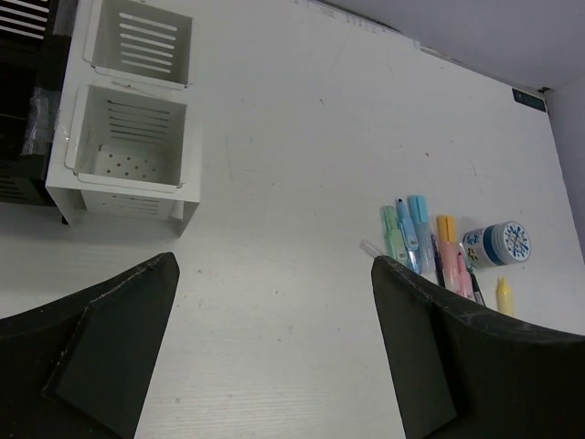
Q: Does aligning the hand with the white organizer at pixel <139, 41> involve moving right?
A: No
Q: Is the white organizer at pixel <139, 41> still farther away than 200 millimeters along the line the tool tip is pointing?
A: Yes
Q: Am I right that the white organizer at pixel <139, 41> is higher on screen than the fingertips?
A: Yes
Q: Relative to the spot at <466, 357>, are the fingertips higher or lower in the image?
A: Higher
